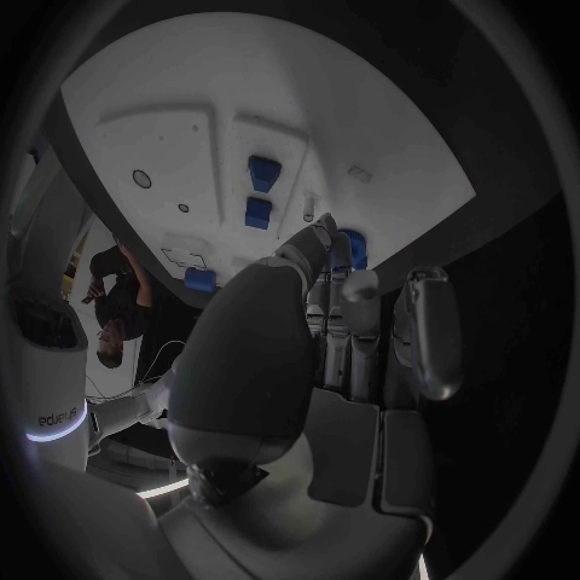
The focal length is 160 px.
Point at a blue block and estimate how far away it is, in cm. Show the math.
Location: (265, 174)
Opposite edges: (259, 191), (266, 160)
Size in the image = √((266 - 259)² + (191 - 160)²) = 32 px
True size ≈ 2.2 cm
Depth = focal length · true size / size in the image = 160 · 2.2 / 32 = 11.0 cm
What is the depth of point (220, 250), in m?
0.236
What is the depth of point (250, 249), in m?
0.229
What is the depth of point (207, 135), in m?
0.085
